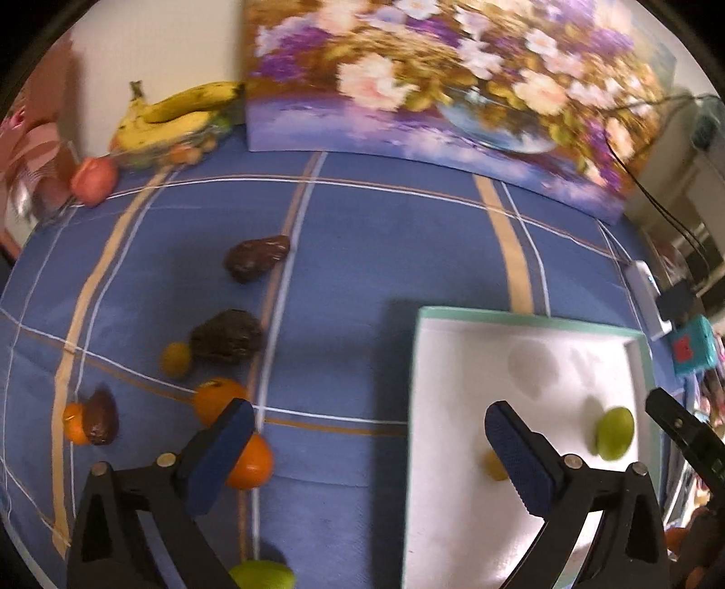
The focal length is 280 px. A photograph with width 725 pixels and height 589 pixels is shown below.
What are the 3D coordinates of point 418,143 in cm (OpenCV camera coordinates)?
(6.2, -21.3, 28.5)

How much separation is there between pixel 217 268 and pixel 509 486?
29.2 centimetres

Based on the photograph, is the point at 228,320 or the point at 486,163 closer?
the point at 228,320

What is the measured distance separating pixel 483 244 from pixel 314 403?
20.9cm

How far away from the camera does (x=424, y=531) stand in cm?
14.3

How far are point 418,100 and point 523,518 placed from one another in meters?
0.417

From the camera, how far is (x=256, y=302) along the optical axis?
0.203m

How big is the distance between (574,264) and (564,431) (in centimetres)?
19.7

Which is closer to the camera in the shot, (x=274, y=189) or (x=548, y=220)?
(x=274, y=189)

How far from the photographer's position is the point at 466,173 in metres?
0.308

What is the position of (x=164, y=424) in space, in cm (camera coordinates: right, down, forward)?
(-15.0, 7.8, 15.5)

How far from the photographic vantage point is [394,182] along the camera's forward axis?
278 millimetres

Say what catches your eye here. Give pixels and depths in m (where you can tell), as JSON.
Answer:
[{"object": "green fruit", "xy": [263, 576]}, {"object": "small yellowish fruit", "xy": [494, 467], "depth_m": 0.153}, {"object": "orange", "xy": [254, 462], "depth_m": 0.133}]

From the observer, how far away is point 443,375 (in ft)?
0.630

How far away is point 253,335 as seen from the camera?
0.563ft

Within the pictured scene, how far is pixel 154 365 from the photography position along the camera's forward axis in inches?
6.75

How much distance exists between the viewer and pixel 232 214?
0.238 m

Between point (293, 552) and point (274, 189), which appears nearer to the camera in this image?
point (293, 552)
